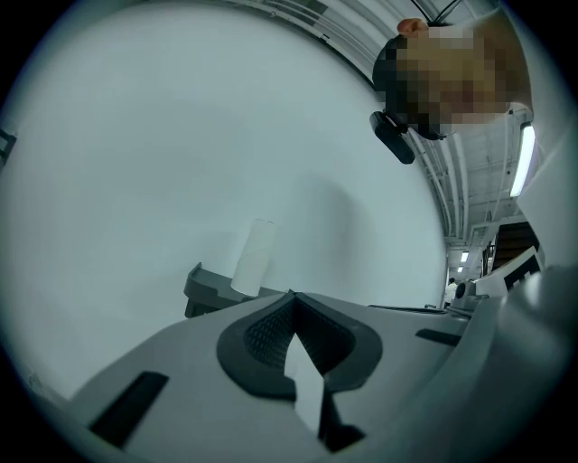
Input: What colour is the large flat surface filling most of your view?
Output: White
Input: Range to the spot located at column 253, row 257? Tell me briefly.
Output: About 18.0 cm from the camera.
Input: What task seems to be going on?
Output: Possibly picking up or placing the white cylindrical object
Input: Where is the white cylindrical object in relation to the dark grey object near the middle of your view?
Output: The white cylindrical object is right next to the dark grey object, at its upper edge.
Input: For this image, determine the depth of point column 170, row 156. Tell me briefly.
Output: 16.9 cm from the camera.
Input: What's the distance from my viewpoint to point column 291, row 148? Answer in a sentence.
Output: It's 27.9 cm away.
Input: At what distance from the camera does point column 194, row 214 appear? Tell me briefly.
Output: About 18.9 cm.
